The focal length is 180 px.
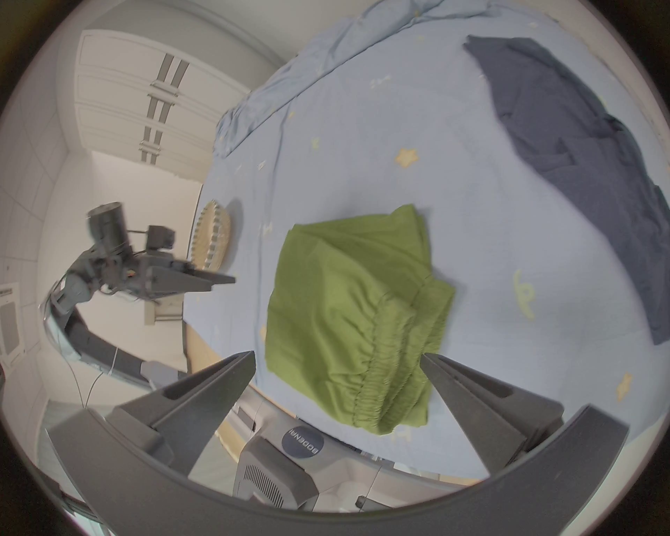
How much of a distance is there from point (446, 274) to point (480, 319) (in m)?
0.063

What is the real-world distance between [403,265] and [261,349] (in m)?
0.353

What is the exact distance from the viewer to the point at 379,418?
152 millimetres

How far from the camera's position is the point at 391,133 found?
250mm

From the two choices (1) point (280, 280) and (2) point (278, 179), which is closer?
(1) point (280, 280)

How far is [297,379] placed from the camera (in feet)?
0.729

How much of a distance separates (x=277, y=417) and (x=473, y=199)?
0.515 meters

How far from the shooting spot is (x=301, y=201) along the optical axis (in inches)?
13.92

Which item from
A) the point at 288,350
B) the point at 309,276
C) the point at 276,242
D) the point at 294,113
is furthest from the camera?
the point at 294,113

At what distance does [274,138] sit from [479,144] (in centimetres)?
55.9

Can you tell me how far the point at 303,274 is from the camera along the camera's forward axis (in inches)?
11.38

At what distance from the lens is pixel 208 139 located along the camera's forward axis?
3.981 feet

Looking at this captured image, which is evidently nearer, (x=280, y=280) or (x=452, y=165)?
(x=452, y=165)

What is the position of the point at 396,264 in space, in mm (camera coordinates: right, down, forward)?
(76, -5, 214)

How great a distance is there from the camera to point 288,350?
0.813ft

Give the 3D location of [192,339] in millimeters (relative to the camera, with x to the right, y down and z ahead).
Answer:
(-2451, 1208, 2491)

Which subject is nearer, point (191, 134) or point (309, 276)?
point (309, 276)

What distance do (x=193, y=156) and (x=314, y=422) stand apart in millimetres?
2334

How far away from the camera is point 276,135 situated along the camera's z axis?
0.482 m

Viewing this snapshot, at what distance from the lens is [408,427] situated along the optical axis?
179 mm

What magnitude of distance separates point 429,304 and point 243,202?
583mm

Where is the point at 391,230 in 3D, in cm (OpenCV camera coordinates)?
(7.4, -4.9, 22.3)

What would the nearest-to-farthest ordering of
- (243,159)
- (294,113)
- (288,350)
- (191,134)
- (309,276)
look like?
1. (288,350)
2. (309,276)
3. (294,113)
4. (243,159)
5. (191,134)
